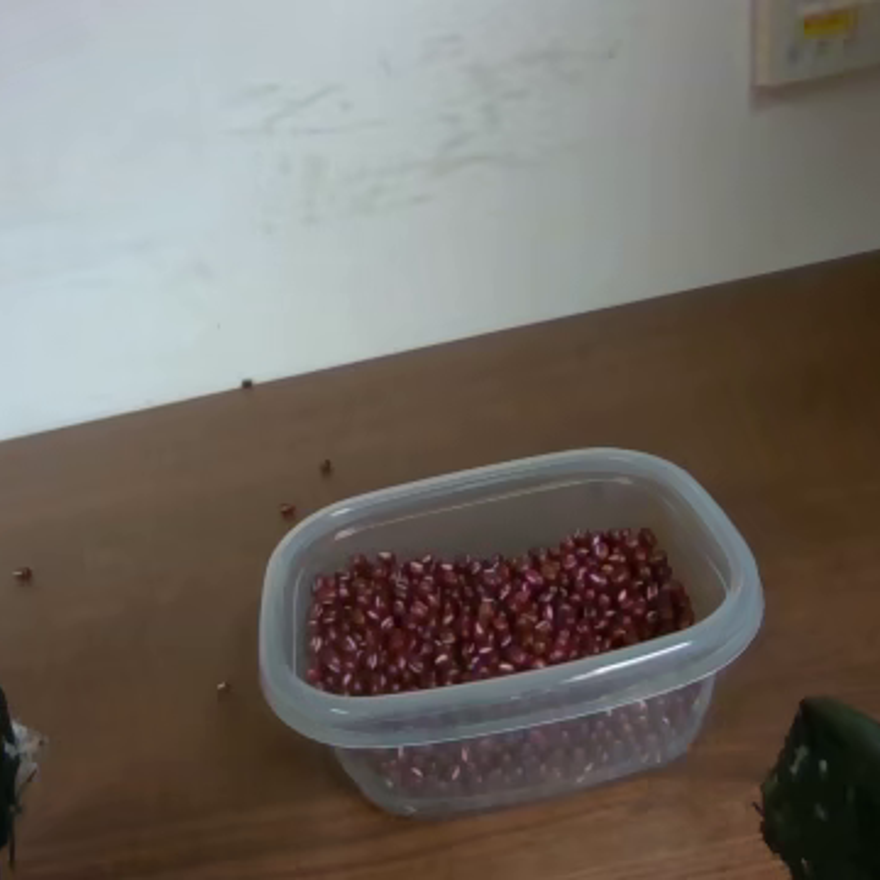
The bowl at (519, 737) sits 0.160 m from the gripper's fingertips.
